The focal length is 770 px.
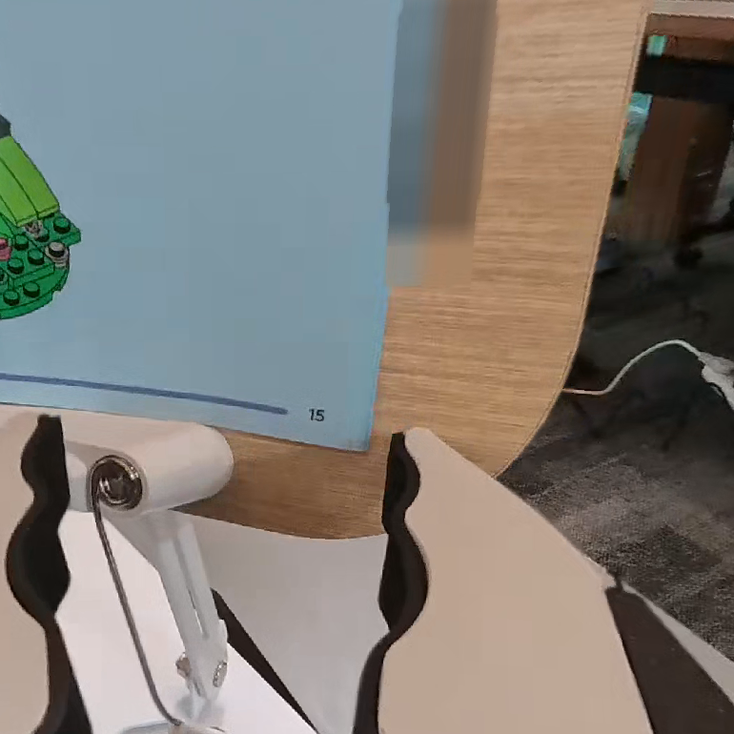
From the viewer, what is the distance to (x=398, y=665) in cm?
7.8

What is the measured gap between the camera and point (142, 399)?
14.3 centimetres

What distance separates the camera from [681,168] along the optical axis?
8.470 feet

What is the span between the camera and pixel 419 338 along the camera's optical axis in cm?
13.7

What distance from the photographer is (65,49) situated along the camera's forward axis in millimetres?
135

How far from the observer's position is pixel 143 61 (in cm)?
13.3

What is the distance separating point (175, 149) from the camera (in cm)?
13.4

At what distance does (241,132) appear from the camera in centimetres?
13.3

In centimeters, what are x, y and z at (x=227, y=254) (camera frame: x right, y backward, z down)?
(-2.6, -13.6, -1.9)

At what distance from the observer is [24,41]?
0.135m

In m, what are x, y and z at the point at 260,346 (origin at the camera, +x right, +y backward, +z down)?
(-0.020, -0.138, -0.003)
